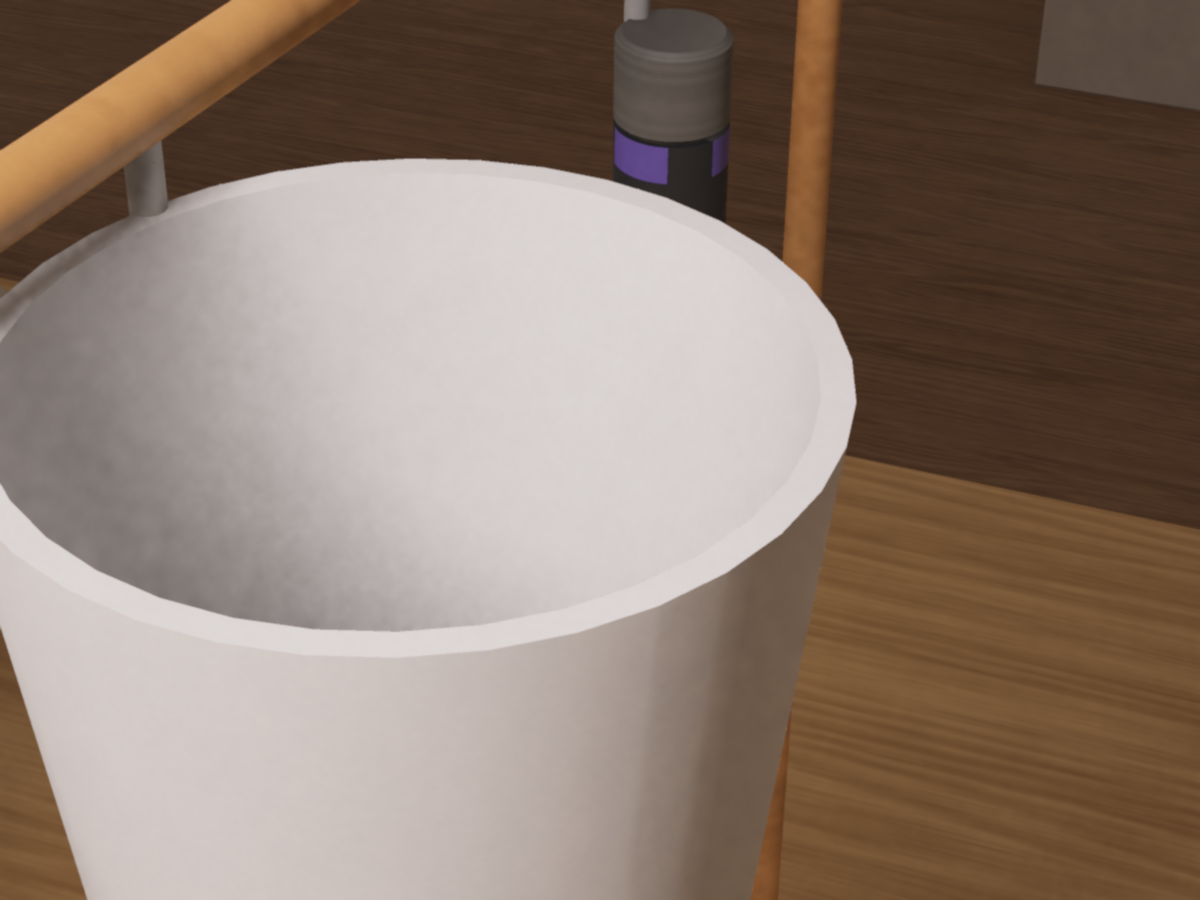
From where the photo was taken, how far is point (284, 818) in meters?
0.187

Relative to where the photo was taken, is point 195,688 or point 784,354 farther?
point 784,354

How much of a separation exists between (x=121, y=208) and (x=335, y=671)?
2.524 meters

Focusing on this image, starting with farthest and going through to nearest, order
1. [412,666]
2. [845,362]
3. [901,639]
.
[901,639], [845,362], [412,666]

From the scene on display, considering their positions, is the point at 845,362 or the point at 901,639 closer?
the point at 845,362

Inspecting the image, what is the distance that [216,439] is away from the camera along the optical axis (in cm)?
24.1

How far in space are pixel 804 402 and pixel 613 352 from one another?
0.107ft

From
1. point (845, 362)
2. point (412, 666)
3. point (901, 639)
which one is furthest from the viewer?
point (901, 639)

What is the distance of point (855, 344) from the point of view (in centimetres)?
240.8

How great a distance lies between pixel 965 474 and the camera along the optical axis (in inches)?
87.40

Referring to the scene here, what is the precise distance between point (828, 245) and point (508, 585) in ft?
7.689

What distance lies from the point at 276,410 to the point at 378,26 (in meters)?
2.849

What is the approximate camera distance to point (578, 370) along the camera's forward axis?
0.794 feet

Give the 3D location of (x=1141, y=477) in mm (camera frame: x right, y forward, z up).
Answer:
(508, 2218, -26)

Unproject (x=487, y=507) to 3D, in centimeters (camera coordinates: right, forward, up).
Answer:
(-1.2, 25.3, -0.6)

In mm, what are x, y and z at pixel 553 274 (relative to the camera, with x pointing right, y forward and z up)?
(-5, 238, 18)

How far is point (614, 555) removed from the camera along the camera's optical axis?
24.9cm

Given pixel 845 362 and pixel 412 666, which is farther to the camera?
pixel 845 362

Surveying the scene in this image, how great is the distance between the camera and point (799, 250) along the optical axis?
414 mm

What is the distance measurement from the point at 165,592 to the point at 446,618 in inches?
1.33

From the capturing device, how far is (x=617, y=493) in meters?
0.246

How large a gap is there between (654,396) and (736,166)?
2.511 metres

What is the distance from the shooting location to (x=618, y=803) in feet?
0.629
